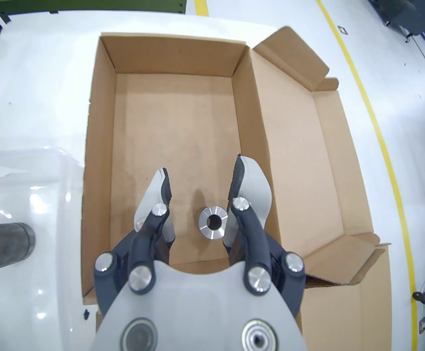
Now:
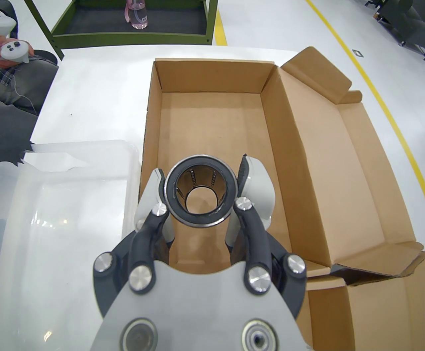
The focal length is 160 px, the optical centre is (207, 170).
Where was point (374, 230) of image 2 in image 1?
[334, 222]
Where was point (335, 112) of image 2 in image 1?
[309, 100]
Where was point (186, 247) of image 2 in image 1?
hidden
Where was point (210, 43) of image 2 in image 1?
[183, 9]
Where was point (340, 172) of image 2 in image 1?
[305, 169]
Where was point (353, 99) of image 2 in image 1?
[329, 87]
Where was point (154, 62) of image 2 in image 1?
[101, 38]
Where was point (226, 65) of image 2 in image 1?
[190, 43]
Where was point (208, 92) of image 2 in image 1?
[171, 74]
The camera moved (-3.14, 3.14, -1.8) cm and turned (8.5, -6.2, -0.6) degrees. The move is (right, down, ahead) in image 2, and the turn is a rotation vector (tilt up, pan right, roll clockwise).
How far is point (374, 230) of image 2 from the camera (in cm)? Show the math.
Match in image 1: (334, 222)
Lens distortion: too large to triangulate
Depth by eye ≈ 24.5 cm
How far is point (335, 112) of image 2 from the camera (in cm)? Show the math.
Match in image 1: (309, 100)
Lens distortion: too large to triangulate
Depth by eye ≈ 33.1 cm
